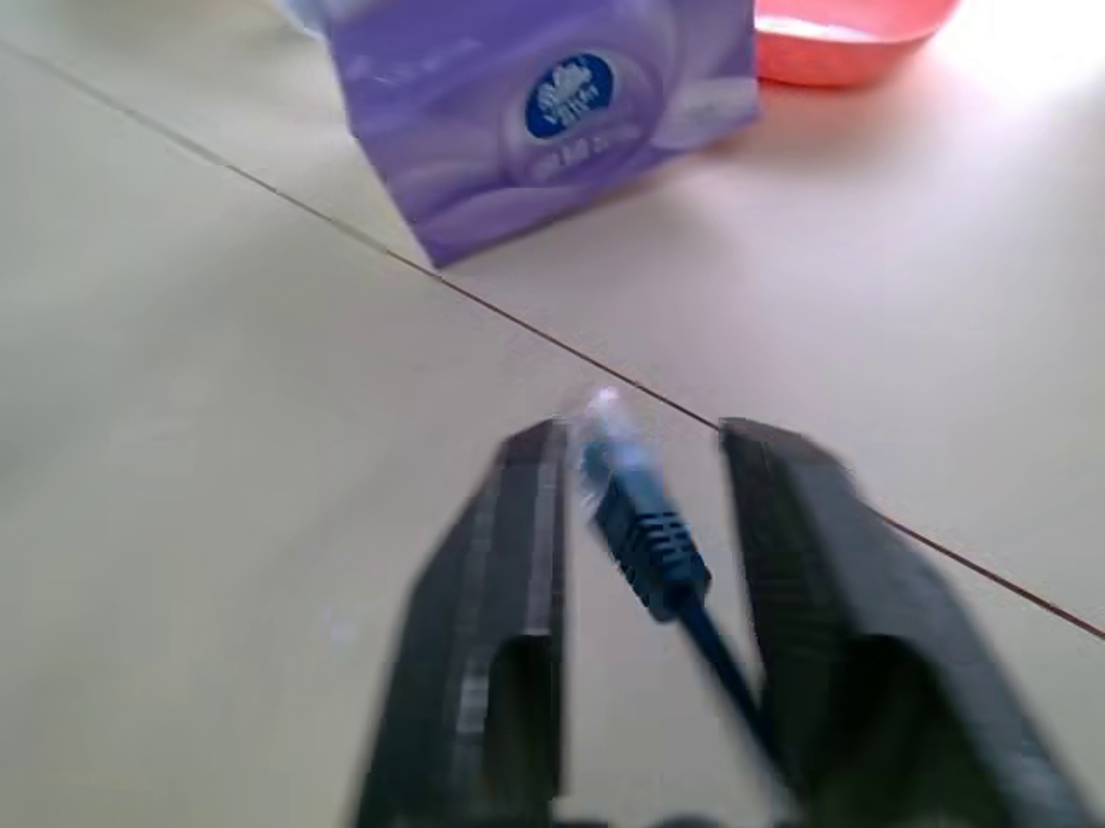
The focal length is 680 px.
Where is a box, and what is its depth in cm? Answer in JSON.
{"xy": [501, 111], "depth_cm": 21.5}
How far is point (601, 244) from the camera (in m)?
0.25
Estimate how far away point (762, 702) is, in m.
0.07
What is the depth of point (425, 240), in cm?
23.9
